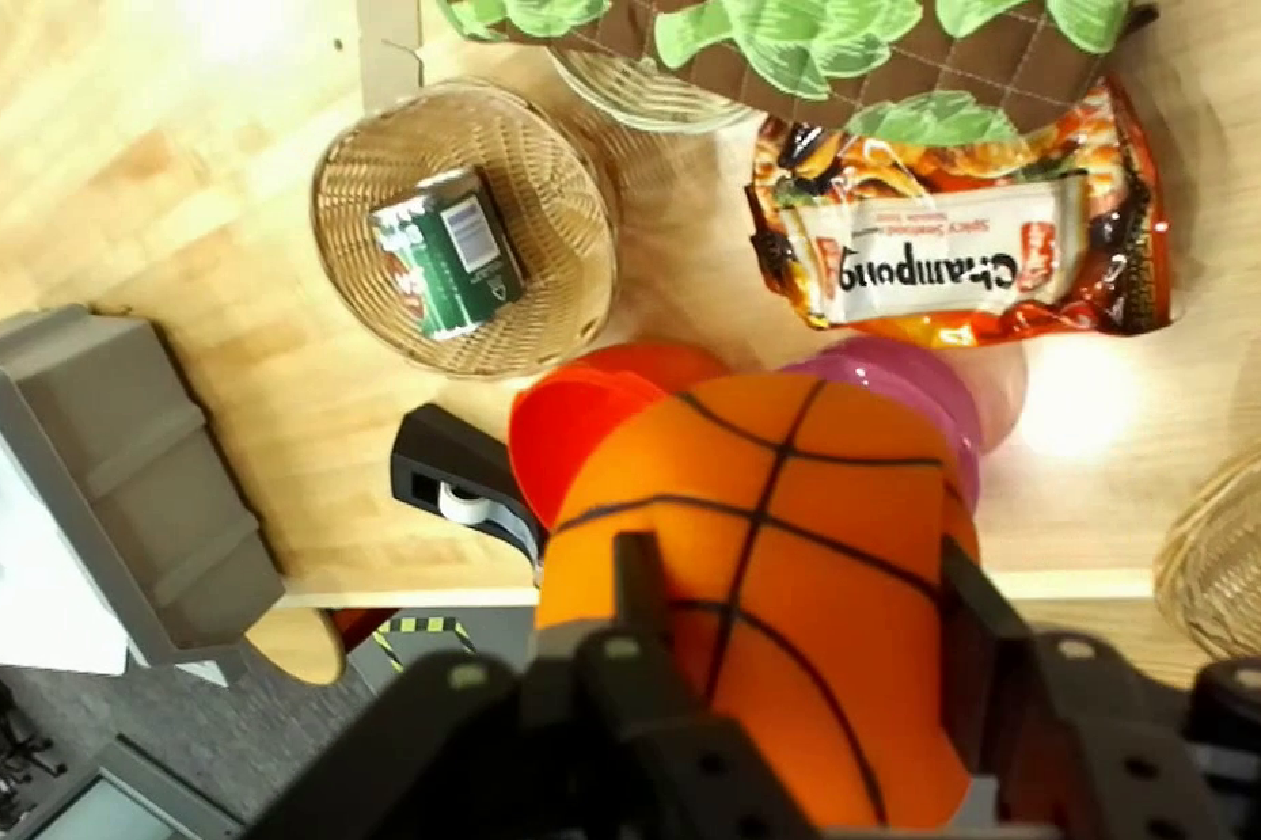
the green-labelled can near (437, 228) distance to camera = 0.520 m
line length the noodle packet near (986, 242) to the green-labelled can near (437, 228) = 0.273 m
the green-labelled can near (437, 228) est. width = 0.066 m
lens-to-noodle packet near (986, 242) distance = 0.391 m
